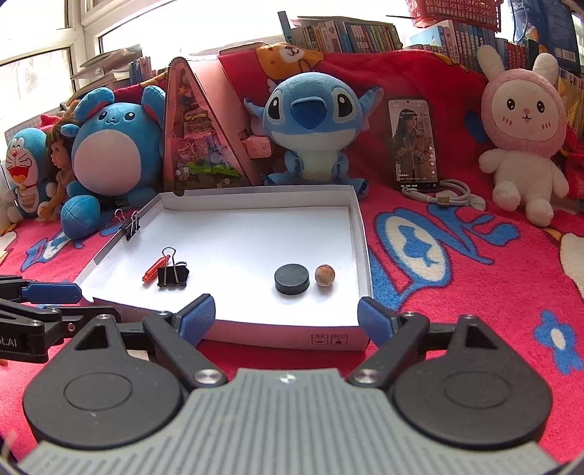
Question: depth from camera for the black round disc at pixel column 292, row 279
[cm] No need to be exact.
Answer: 25

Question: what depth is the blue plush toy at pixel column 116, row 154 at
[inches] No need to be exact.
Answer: 15

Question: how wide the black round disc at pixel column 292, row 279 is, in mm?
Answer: 32

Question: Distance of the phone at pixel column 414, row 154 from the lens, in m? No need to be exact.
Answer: 0.40

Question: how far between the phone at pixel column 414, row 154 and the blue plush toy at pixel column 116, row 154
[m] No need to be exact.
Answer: 0.50

